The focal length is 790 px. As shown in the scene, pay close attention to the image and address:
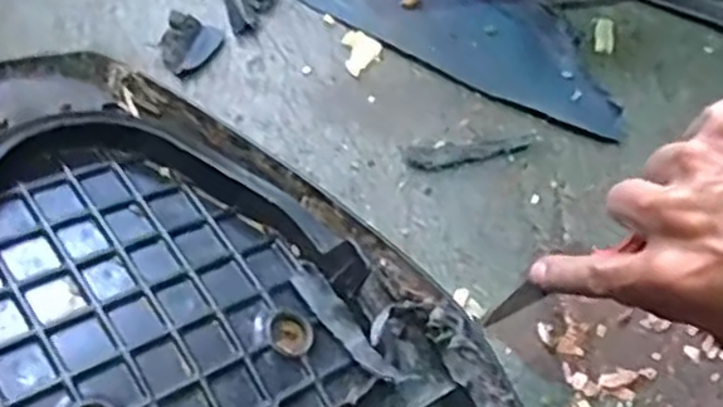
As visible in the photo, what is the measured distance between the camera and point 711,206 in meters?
0.322

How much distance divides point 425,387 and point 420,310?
0.162 feet

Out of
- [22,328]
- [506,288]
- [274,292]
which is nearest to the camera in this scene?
[22,328]

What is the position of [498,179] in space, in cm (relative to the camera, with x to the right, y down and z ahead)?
(9.2, -1.6, 53.6)

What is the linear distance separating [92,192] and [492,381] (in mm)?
258

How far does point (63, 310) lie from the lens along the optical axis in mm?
401

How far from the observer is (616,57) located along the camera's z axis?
1.858 ft

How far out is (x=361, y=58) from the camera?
1.816 ft

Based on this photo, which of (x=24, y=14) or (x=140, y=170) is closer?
(x=140, y=170)

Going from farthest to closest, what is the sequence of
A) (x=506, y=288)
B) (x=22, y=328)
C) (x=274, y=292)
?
1. (x=506, y=288)
2. (x=274, y=292)
3. (x=22, y=328)

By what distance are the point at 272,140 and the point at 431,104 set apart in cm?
11.3

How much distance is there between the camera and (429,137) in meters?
0.542

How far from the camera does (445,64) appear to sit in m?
0.553

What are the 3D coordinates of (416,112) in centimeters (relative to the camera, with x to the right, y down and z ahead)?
(3.8, -6.2, 54.7)

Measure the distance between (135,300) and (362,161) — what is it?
0.187m

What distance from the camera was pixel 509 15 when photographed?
0.567 metres

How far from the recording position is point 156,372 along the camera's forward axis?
0.400 m

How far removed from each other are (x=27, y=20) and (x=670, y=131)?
45.8 centimetres

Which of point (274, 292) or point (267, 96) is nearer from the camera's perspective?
point (274, 292)

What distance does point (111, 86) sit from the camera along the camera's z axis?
0.498 m

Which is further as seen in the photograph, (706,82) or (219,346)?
(706,82)

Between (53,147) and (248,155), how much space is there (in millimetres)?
117

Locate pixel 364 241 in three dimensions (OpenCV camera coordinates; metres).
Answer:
(0.001, 0.023, 0.480)
